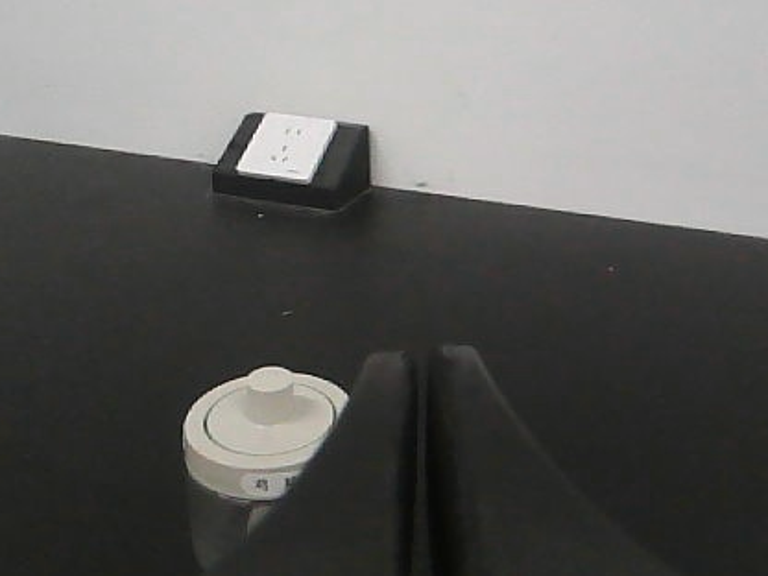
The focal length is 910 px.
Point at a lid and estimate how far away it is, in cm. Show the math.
Pixel: (259, 425)
Endpoints: (213, 490), (291, 373)
Span in pixels = sqrt((291 - 213)^2 + (490 - 373)^2) = 141 px
Physical span: about 6.2 cm
Depth = focal length * physical span / span in pixels = 910 * 6.2 / 141 = 40.0 cm
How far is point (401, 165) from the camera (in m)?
0.99
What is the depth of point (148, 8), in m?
1.04
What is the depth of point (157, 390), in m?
0.61
